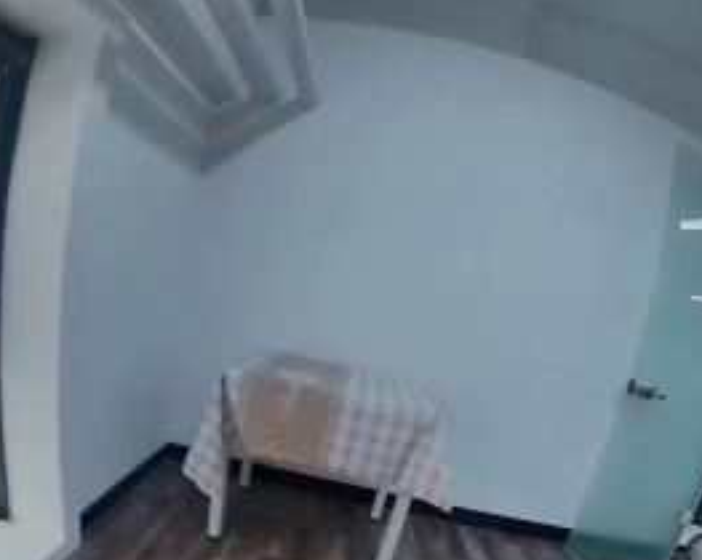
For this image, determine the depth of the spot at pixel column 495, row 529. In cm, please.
The camera is 194.9 cm from the spot at pixel column 495, row 529.
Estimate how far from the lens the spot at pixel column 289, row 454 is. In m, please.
Somewhere near 1.304 m.
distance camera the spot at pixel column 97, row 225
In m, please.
It's roughly 1.217 m from the lens.
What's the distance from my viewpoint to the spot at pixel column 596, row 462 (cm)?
197.1 cm.
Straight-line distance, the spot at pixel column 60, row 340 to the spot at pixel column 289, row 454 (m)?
It's about 0.851 m.
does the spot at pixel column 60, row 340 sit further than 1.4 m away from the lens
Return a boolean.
False
